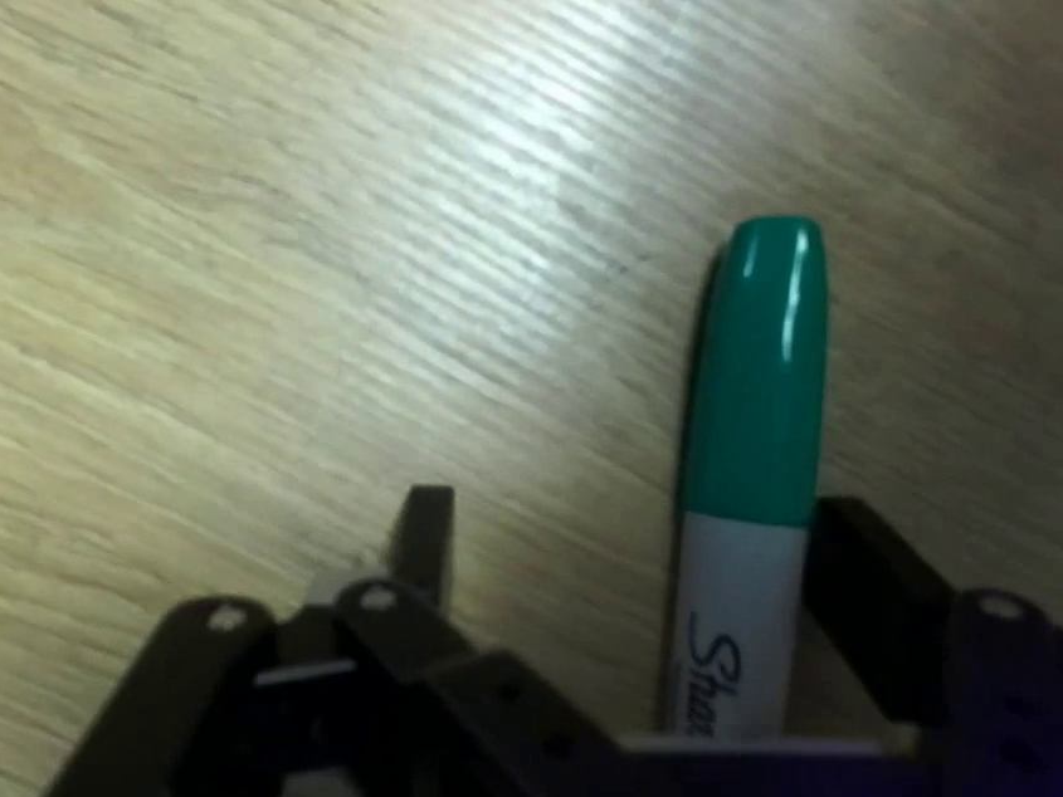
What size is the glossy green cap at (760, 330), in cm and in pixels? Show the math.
Physical size ≈ 5.0 cm
Edge pixels: (745, 520), (770, 217)
Size in pixels = sqrt((770 - 745)^2 + (520 - 217)^2) = 304 px
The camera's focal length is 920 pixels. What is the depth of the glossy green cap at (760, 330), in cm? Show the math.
Distance = focal length * physical size / size in pixels = 920 * 5.0 / 304 = 15.1 cm
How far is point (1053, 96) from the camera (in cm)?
16.5
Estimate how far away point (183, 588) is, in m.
0.161
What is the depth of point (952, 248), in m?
0.165
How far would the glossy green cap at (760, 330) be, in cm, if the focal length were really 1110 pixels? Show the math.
Distance = focal length * physical size / size in pixels = 1110 * 5.0 / 304 = 18.3 cm
